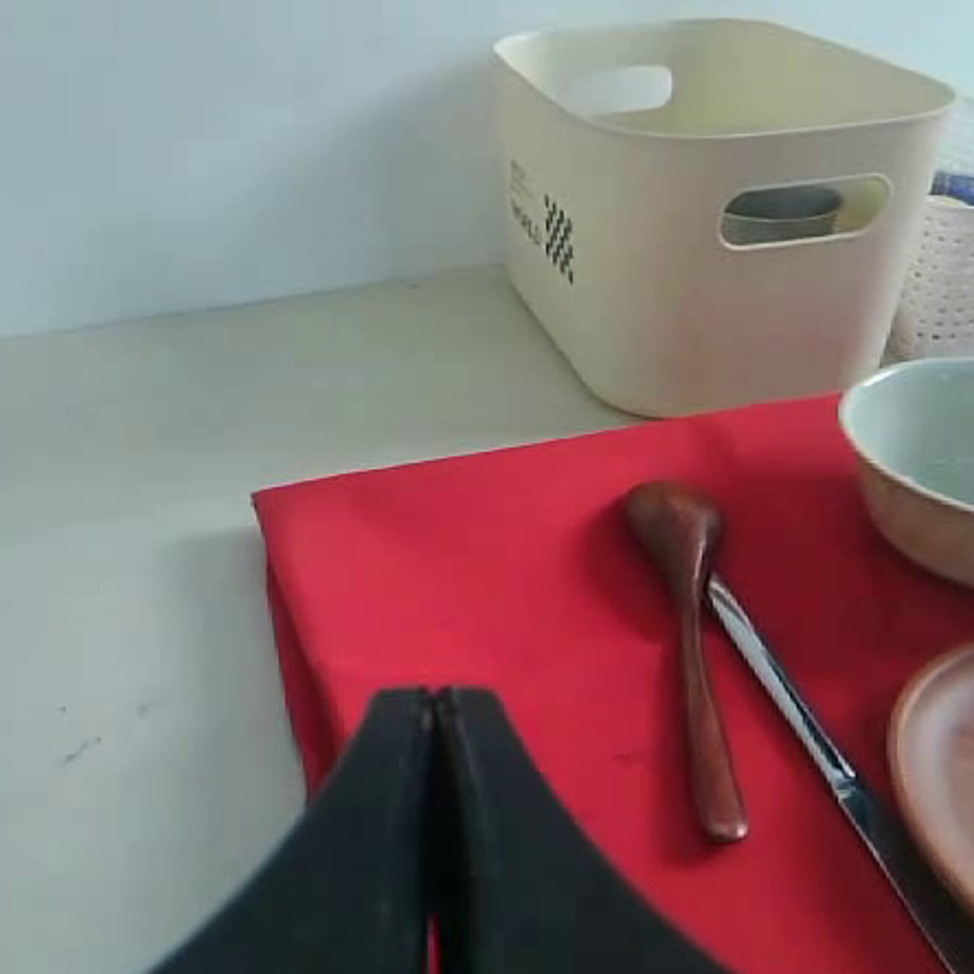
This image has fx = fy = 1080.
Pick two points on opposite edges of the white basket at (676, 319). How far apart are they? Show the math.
Physical span ≈ 22.7 cm
Opposite edges: (507, 227), (921, 204)
Span in the image = √((921 − 507)² + (227 − 204)²) = 415 px
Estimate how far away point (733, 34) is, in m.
0.65
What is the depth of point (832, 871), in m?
0.32
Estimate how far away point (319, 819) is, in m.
0.09
